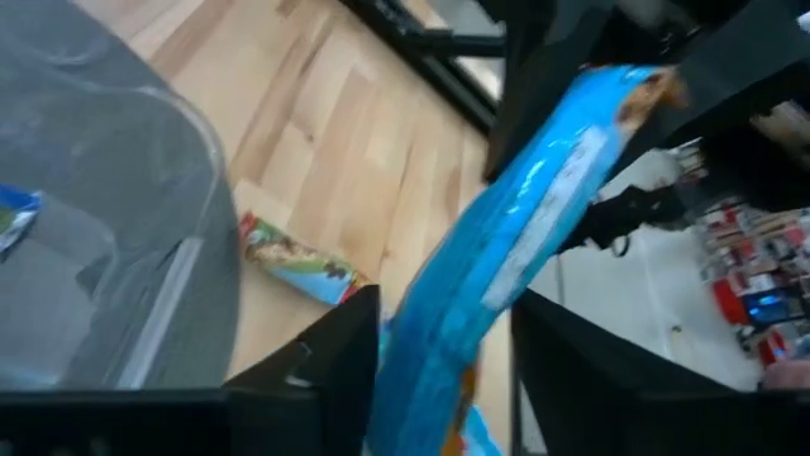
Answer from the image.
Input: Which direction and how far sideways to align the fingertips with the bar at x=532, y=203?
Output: 17 millimeters right
